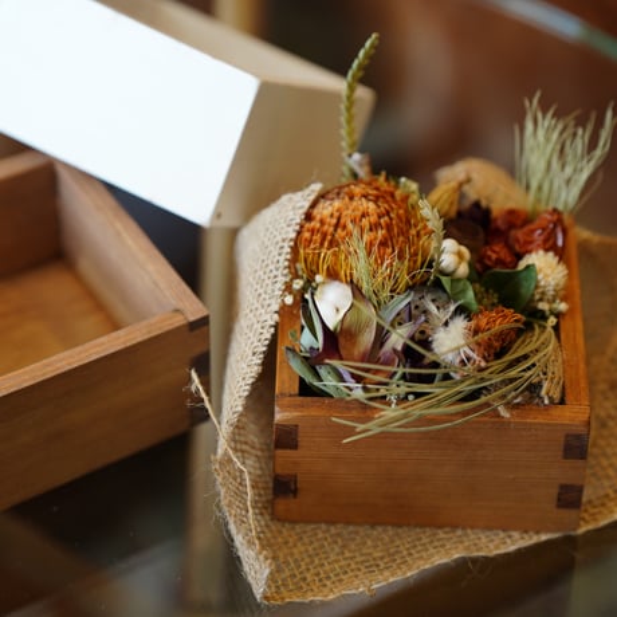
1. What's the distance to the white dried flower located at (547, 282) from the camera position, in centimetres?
Depth: 58.3 cm.
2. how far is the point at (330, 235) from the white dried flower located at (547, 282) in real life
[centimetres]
I get 7.8 cm.
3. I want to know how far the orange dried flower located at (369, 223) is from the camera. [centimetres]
The camera is 56.8 cm from the orange dried flower located at (369, 223).
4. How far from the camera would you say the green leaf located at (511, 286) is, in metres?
Roughly 0.582 m.
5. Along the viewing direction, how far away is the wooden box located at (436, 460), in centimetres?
It's roughly 56.6 cm from the lens.
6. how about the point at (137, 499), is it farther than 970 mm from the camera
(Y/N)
N
